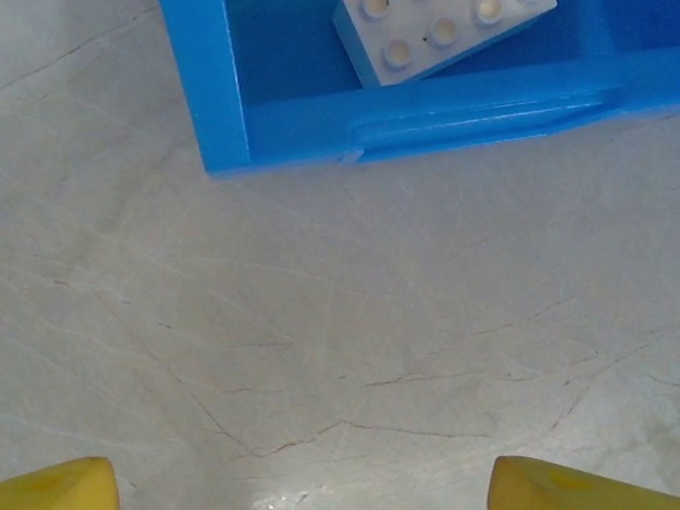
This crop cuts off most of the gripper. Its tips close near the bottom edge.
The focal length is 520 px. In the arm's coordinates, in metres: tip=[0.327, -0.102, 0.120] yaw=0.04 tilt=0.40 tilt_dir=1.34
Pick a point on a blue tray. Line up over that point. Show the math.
Blue tray: pixel (200, 78)
Where the gripper would land: (270, 365)
Offset right in the picture ≈ -0.018 m
Offset up in the picture ≈ 0.077 m
Picture right, in the arm's axes = (cos(yaw), sin(yaw)) = (cos(0.04), sin(0.04)) = (0.999, 0.040)
Picture up, in the arm's axes = (-sin(yaw), cos(yaw)) = (-0.040, 0.999)
Move = offset right * picture right + offset up * picture up = -0.018 * (0.999, 0.040) + 0.077 * (-0.040, 0.999) = (-0.021, 0.076) m
Target = tip + move = (0.327, -0.102) + (-0.021, 0.076) = (0.306, -0.026) m
Distance to move = sqrt((-0.021)^2 + 0.076^2) = 0.079 m
Lined up already (within 0.02 m)? 0.079 >= 0.02, so no
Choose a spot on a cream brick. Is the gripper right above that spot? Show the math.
Cream brick: pixel (448, 24)
Where the gripper would land: (270, 365)
Offset right in the picture ≈ 0.056 m
Offset up in the picture ≈ 0.113 m
Picture right, in the arm's axes = (cos(yaw), sin(yaw)) = (cos(0.04), sin(0.04)) = (0.999, 0.040)
Picture up, in the arm's axes = (-sin(yaw), cos(yaw)) = (-0.040, 0.999)
Move = offset right * picture right + offset up * picture up = 0.056 * (0.999, 0.040) + 0.113 * (-0.040, 0.999) = (0.051, 0.115) m
Target = tip + move = (0.327, -0.102) + (0.051, 0.115) = (0.378, 0.013) m
Distance to move = sqrt(0.051^2 + 0.115^2) = 0.126 m
Lined up (within 0.02 m)? 0.126 >= 0.02, so no
